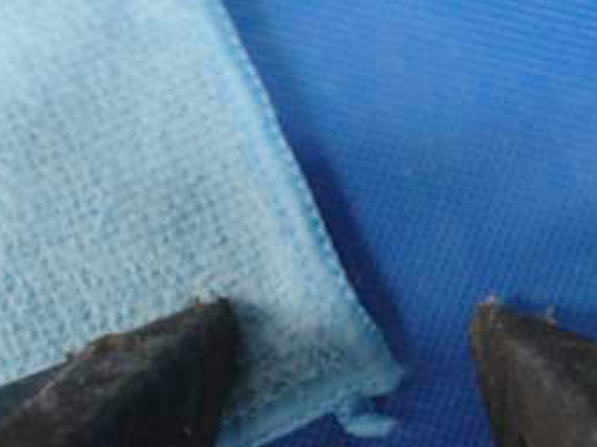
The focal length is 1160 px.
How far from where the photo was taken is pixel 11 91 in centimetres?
16.0

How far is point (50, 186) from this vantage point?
158 millimetres

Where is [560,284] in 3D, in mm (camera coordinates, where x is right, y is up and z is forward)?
(37, -8, 160)

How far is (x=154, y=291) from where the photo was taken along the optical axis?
171mm

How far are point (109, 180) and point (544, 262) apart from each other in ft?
0.199

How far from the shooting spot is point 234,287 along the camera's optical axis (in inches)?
6.72

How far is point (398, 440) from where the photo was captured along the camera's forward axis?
0.512ft

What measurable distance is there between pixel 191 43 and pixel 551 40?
5.1 cm

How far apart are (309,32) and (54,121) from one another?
0.123 ft

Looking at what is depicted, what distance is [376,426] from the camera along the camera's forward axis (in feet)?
0.508

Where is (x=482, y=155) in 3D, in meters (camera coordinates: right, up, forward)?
(0.026, 0.010, 0.163)

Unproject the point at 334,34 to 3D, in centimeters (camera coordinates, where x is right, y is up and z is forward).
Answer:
(0.5, 2.7, 16.6)

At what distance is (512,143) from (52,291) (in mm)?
70

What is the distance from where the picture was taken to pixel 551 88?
0.165 m

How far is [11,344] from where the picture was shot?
17.0cm

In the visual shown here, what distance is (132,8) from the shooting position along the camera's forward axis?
0.536ft

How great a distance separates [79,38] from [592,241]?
0.251 feet
